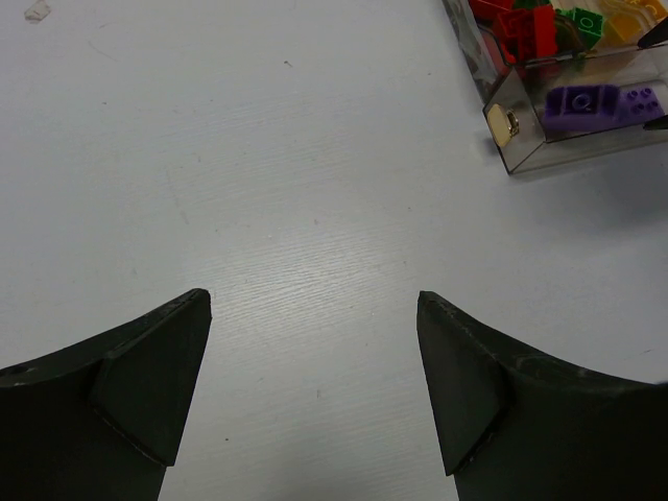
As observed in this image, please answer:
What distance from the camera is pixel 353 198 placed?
15.40 inches

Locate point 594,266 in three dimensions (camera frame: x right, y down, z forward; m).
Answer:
(0.257, 0.012, 0.389)

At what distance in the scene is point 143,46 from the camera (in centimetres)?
42.2

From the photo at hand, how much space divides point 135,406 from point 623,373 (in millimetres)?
418

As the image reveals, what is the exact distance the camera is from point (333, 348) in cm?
35.2

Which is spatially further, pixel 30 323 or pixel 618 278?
pixel 618 278

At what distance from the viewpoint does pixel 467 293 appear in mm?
374

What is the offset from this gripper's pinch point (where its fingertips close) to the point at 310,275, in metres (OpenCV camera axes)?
(-0.009, 0.002, 0.219)

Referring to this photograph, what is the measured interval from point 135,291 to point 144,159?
128 mm

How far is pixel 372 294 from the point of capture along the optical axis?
0.367 metres

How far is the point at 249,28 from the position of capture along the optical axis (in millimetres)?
437

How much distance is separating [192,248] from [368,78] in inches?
9.92

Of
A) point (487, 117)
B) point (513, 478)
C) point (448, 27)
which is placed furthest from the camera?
point (448, 27)

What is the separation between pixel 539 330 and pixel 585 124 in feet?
0.673

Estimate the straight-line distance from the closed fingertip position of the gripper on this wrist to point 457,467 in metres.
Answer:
0.071

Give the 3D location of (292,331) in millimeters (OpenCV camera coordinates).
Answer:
(-29, 66, 354)

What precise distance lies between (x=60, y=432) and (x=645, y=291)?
0.472 m

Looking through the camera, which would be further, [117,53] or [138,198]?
[117,53]

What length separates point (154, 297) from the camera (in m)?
0.353

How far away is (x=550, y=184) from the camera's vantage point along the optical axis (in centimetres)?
41.1

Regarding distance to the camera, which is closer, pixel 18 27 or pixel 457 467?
pixel 457 467

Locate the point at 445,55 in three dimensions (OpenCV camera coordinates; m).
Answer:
(0.130, -0.217, 0.445)

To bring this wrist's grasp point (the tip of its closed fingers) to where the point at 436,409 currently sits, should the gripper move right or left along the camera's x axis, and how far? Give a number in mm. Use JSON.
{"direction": "right", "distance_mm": 38}

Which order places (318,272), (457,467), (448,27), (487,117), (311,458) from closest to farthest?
(457,467)
(311,458)
(318,272)
(487,117)
(448,27)

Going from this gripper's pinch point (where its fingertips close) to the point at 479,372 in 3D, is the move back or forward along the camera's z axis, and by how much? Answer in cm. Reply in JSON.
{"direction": "back", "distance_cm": 6.3}

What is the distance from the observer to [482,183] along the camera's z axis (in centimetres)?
40.6

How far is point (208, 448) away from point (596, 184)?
0.443m
